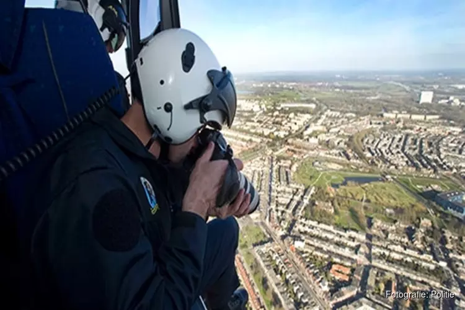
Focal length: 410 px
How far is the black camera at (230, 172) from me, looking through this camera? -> 97.5 cm.
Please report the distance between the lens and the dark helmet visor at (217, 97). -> 102.8 cm.
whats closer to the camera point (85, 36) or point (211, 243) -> Point (85, 36).
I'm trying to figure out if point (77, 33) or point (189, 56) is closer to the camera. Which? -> Point (77, 33).
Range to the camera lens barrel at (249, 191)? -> 109.9 cm.
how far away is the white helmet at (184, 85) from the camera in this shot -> 98.2 cm.
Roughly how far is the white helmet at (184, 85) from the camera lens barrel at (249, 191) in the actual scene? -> 33.0 cm.
